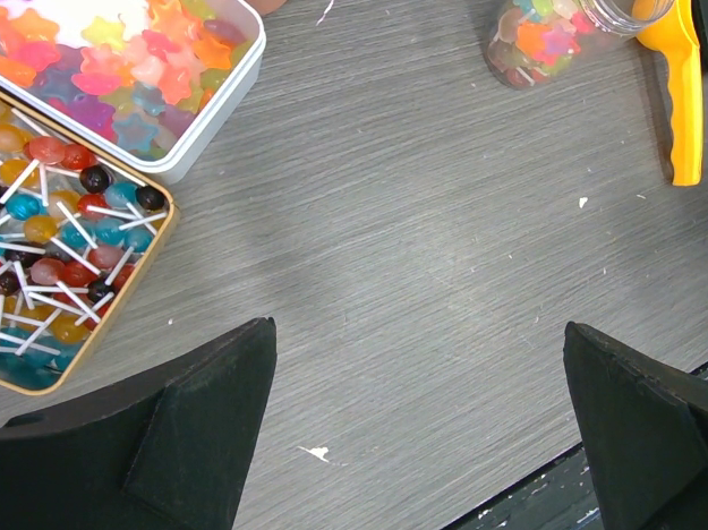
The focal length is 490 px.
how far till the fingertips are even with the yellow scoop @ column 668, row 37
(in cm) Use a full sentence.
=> Only counting the approach direction, the yellow scoop @ column 668, row 37 is forward of the fingertip plane by 30.8 cm.
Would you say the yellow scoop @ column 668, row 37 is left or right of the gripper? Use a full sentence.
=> To center on the yellow scoop @ column 668, row 37, the arm must translate right.
